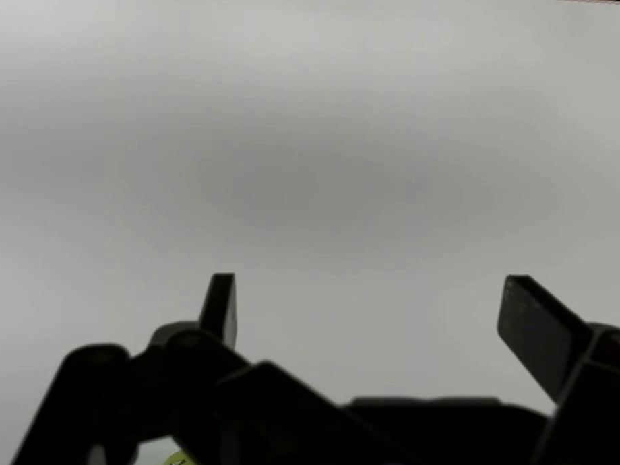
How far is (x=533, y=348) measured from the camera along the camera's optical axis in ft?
0.475

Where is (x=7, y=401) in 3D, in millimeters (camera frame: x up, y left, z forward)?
(-210, 376, 591)

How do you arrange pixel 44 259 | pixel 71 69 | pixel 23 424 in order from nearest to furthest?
pixel 71 69 < pixel 44 259 < pixel 23 424

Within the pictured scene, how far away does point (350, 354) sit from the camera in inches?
22.23

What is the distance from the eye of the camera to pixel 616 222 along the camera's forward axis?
0.524m

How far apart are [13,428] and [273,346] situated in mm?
356

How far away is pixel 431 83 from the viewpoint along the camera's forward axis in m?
0.485

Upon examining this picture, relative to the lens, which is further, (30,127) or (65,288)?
(65,288)

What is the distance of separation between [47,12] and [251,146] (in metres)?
0.235

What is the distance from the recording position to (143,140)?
0.500m

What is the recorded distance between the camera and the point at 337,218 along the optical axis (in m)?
0.522

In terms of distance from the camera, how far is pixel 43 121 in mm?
494

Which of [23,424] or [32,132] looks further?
[23,424]

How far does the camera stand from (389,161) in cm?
50.6

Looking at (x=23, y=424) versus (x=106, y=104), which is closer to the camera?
(x=106, y=104)

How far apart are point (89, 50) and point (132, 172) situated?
125mm

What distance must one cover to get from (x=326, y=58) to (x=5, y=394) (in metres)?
0.548

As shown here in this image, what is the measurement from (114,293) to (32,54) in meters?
0.261

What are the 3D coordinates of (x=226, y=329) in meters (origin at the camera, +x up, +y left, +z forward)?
(-0.026, 0.022, 0.130)

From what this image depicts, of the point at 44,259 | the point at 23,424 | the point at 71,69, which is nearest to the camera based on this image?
the point at 71,69

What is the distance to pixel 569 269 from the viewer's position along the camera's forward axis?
0.540 metres

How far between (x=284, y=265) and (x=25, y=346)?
12.83 inches

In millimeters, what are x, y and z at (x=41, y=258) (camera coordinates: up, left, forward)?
(-29, 299, 532)
